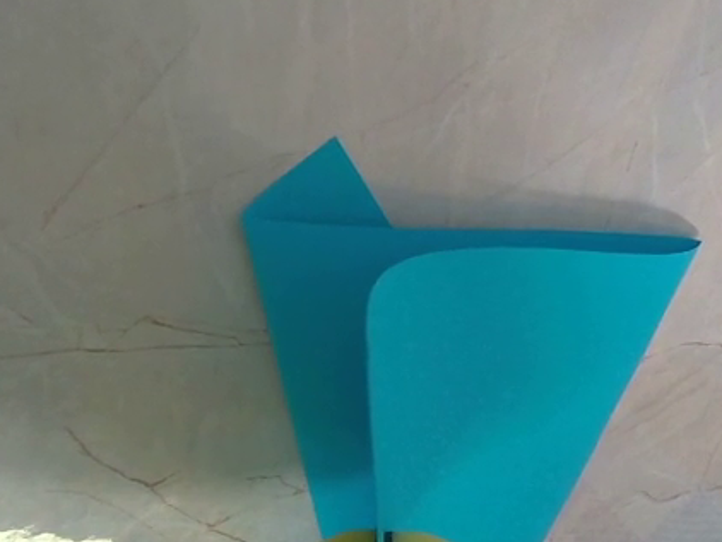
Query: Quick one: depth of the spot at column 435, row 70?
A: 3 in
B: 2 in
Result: A
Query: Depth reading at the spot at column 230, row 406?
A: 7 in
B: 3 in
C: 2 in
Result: B
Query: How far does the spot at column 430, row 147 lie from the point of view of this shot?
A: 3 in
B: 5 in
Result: A
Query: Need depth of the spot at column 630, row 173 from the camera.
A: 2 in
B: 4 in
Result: B
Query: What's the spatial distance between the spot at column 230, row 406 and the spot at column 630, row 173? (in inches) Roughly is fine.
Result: 3 in
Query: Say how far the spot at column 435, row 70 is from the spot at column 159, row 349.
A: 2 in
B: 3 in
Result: A
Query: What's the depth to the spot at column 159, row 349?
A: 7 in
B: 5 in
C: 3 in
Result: C
